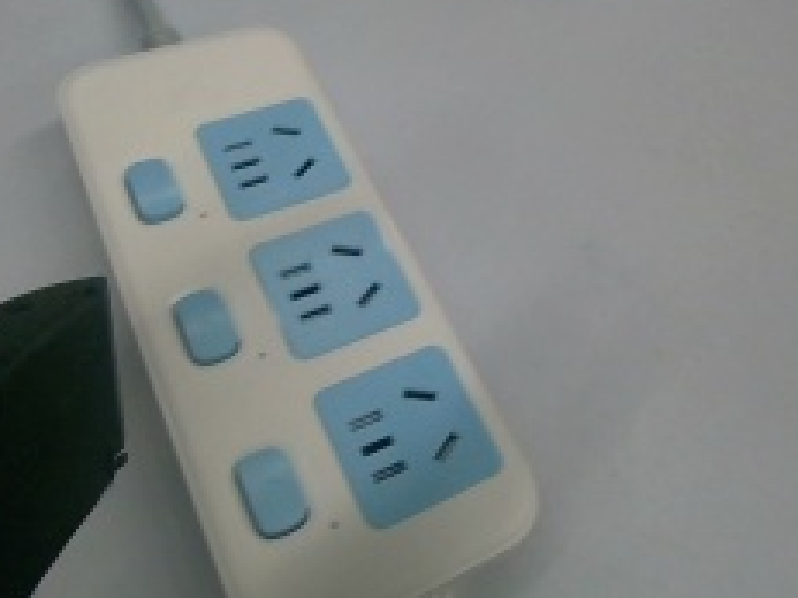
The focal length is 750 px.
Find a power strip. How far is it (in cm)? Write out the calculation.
Pixel: (364, 489)
Opposite edges: (155, 394), (432, 296)
Size in pixels = √((432 - 155)² + (394 - 296)²) = 294 px
Physical size ≈ 7.2 cm
Depth = focal length × physical size / size in pixels = 750 × 7.2 / 294 = 18.4 cm
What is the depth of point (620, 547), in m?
0.199
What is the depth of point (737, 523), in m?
0.206
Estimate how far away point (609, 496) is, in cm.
20.6
